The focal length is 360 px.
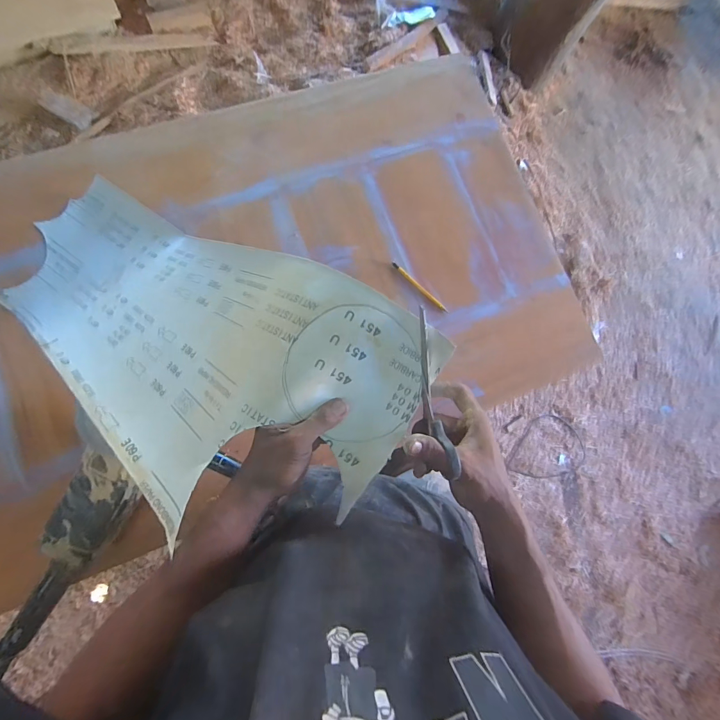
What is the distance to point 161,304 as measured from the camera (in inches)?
23.12

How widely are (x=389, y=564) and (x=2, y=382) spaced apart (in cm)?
78.4

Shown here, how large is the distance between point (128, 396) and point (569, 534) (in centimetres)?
168.4

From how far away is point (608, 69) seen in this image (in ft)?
6.395

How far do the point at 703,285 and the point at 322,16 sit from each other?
241.7cm

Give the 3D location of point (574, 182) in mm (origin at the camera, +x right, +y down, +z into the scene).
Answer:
(1126, -934, 1907)

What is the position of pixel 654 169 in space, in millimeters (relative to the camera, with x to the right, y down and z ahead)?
(1649, -1065, 2028)

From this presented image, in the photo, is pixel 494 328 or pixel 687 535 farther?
pixel 687 535

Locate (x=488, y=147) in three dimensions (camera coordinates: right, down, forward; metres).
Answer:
(0.294, -0.487, 0.832)

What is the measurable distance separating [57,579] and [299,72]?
5.669 feet

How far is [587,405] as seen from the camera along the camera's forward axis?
5.683 ft

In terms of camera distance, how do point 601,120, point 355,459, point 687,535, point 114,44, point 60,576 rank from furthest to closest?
point 601,120 > point 687,535 > point 114,44 > point 60,576 > point 355,459

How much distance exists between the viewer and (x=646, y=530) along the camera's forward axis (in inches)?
65.56

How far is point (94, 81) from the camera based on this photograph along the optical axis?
1.292m

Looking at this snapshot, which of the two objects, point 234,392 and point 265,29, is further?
point 265,29

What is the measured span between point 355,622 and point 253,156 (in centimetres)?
89.0

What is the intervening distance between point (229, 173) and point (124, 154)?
20.0cm

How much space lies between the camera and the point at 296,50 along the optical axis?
1.484m

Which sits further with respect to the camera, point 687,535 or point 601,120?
point 601,120

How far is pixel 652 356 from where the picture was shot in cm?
193.4

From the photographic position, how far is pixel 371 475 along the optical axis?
37.2 cm

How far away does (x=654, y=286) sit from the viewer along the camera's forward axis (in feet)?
6.564

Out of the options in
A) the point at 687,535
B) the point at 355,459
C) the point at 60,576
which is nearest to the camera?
the point at 355,459
